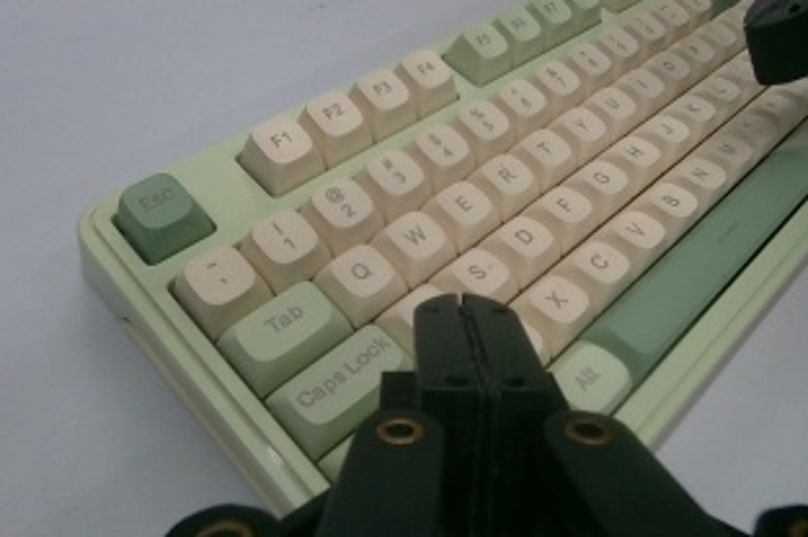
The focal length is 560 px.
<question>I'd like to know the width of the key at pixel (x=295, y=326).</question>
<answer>0.017 m</answer>
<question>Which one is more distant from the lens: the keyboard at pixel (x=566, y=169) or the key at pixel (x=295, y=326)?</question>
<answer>the keyboard</answer>
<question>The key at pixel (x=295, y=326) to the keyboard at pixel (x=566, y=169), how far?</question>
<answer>0.100 m</answer>
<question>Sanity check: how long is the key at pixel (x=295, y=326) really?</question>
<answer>0.025 m</answer>
